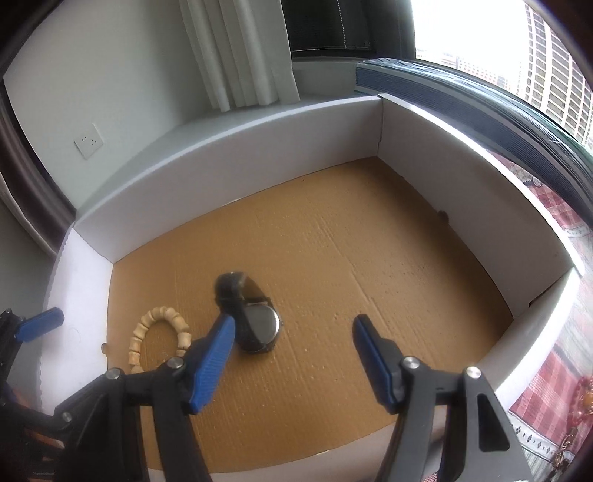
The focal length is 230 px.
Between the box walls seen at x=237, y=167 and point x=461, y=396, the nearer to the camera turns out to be point x=461, y=396.
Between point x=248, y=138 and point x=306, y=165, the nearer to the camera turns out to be point x=248, y=138.
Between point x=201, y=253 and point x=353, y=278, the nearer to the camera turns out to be point x=353, y=278.
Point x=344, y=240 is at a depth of 23 centimetres.
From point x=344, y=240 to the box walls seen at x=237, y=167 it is 15 centimetres.
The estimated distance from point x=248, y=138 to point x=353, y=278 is 19 centimetres.
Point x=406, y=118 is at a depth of 20 centimetres.
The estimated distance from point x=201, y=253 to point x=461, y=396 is 26 centimetres.
